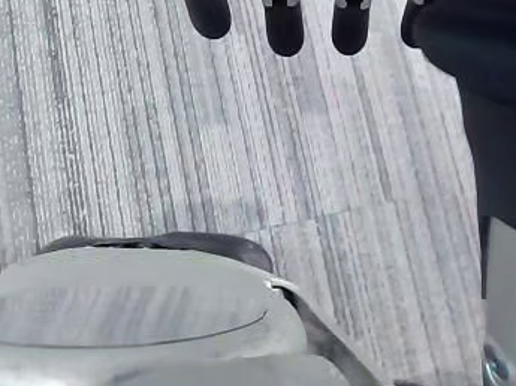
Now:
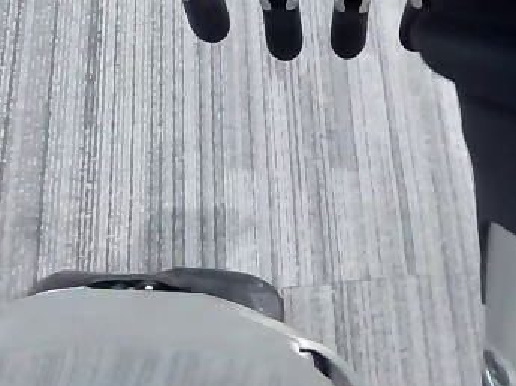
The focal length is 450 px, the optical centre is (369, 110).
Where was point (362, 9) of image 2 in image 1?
on the gripper
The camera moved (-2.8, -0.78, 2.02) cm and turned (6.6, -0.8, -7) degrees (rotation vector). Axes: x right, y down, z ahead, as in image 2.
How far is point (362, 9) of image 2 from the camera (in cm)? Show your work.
Match in image 1: it moves with the camera, so can't triangulate
Estimated depth ~ 17.0 cm
